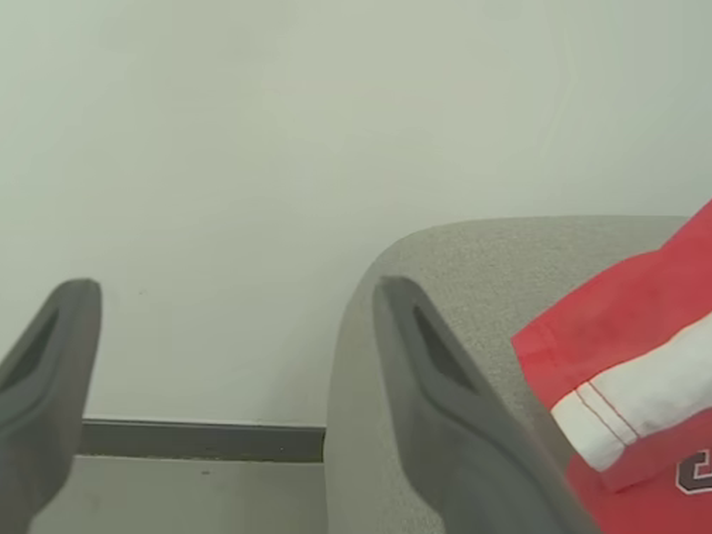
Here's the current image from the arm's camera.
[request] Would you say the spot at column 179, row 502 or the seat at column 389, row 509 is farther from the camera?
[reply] The spot at column 179, row 502
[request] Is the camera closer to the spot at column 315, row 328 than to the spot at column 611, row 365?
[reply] Nope
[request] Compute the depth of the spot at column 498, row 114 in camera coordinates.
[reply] 589 millimeters
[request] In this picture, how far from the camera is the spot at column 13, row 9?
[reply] 527 millimeters
